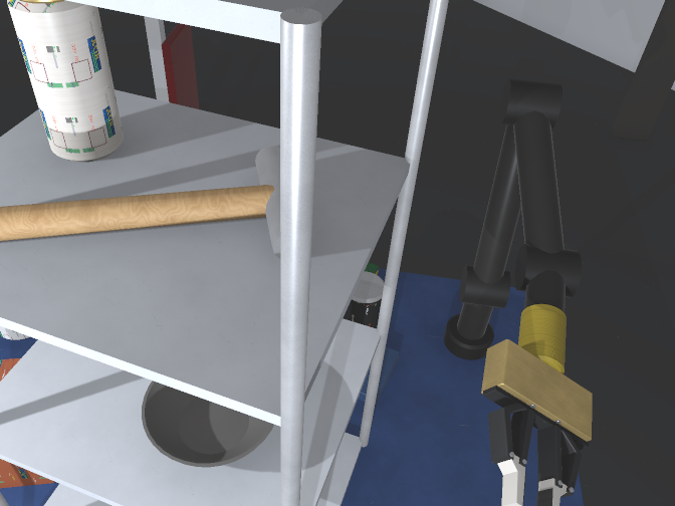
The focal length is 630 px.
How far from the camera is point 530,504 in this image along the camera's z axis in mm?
843

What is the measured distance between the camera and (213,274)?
0.442 metres

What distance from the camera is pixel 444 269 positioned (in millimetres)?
2368

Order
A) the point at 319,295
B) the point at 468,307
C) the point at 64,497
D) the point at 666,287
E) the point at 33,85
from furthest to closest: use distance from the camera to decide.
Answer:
the point at 666,287 → the point at 468,307 → the point at 64,497 → the point at 33,85 → the point at 319,295

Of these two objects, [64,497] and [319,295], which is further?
[64,497]

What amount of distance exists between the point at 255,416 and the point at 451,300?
0.774 meters

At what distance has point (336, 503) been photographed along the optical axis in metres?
0.814

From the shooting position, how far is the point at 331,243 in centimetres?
47.4

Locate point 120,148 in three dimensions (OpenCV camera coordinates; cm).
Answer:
(-19.3, -9.3, 54.9)

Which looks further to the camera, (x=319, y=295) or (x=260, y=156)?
(x=260, y=156)

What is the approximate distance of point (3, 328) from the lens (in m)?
0.956

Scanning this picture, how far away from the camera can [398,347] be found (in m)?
1.021

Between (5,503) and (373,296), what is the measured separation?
1.763 feet

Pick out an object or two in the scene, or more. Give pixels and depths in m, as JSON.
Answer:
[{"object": "hammer", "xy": [106, 213], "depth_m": 0.451}]

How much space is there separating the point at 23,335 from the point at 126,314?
2.203 feet

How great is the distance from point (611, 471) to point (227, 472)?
1562mm

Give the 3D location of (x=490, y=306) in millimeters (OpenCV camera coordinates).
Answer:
(229, 80, 946)

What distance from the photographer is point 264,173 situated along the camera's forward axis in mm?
496
